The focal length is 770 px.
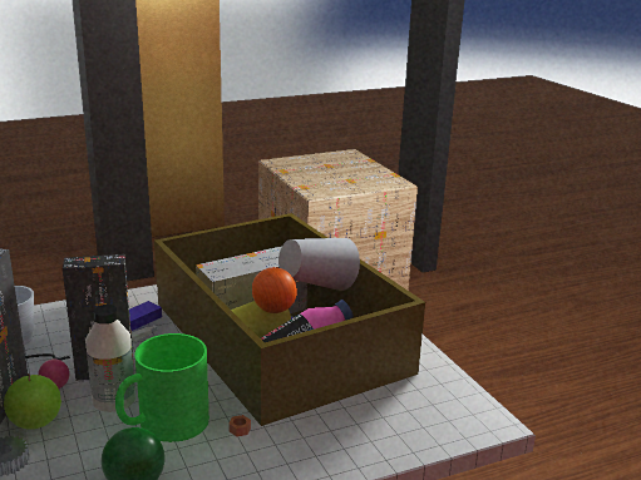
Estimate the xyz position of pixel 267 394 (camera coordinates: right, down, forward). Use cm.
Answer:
(-6.9, 20.0, 99.2)

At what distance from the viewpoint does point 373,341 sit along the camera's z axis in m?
1.059

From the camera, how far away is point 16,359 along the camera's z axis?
1028 mm

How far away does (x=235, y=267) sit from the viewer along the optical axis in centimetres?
122.2

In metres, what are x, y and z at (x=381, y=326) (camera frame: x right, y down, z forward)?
(0.084, 0.119, 1.058)

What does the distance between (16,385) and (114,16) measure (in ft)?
6.531

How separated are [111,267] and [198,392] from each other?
0.698ft

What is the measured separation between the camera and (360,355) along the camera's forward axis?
1056 mm

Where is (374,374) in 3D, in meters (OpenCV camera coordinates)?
(0.075, 0.189, 1.085)

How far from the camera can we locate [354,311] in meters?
1.237

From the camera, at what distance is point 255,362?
983 millimetres

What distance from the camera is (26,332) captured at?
3.808 feet

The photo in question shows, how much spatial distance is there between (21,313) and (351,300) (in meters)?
0.511

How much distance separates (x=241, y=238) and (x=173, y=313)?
0.184m

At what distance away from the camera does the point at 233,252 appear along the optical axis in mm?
1333

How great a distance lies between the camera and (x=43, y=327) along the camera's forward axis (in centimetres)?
121.6
